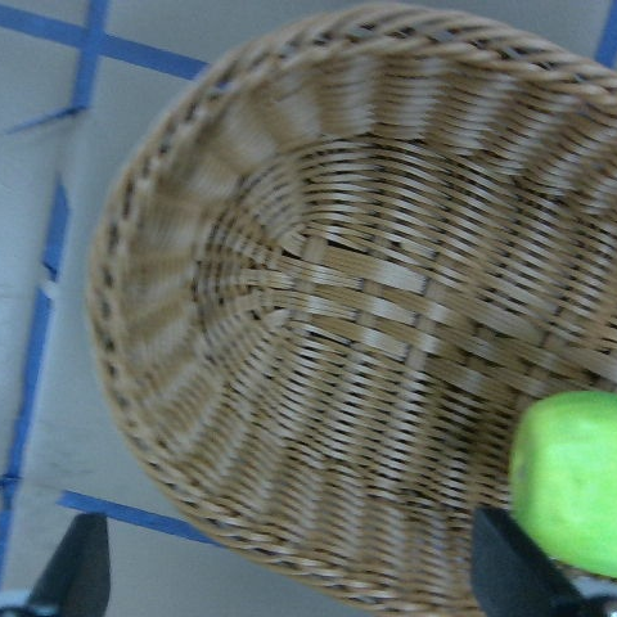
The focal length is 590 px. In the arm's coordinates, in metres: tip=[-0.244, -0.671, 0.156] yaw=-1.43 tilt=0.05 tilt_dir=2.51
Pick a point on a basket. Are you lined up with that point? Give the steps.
Basket: pixel (253, 321)
Spot straight below the gripper: (277, 385)
Offset right in the image: about -0.012 m
Offset up in the image: about 0.033 m
Image right, in the arm's axes = (cos(yaw), sin(yaw)) = (cos(-1.43), sin(-1.43)) = (0.140, -0.990)
Image up, in the arm's axes = (-sin(yaw), cos(yaw)) = (0.990, 0.140)
Move = offset right * image right + offset up * image up = -0.012 * (0.140, -0.990) + 0.033 * (0.990, 0.140) = (0.031, 0.017) m
Goal = tip + move = (-0.244, -0.671) + (0.031, 0.017) = (-0.213, -0.654) m
Length of the move = sqrt(0.031^2 + 0.017^2) = 0.035 m
Lined up (within 0.02 m)? 0.035 >= 0.02, so no
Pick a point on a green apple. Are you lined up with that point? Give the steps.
Green apple: pixel (588, 481)
Spot straight below the gripper: (277, 385)
Offset right in the image: about 0.128 m
Offset up in the image: about -0.026 m
Image right, in the arm's axes = (cos(yaw), sin(yaw)) = (cos(-1.43), sin(-1.43)) = (0.140, -0.990)
Image up, in the arm's axes = (-sin(yaw), cos(yaw)) = (0.990, 0.140)
Move = offset right * image right + offset up * image up = 0.128 * (0.140, -0.990) + (-0.026) * (0.990, 0.140) = (-0.008, -0.130) m
Goal = tip + move = (-0.244, -0.671) + (-0.008, -0.130) = (-0.252, -0.801) m
Length of the move = sqrt((-0.008)^2 + (-0.130)^2) = 0.130 m
Lined up (within 0.02 m)? 0.130 >= 0.02, so no
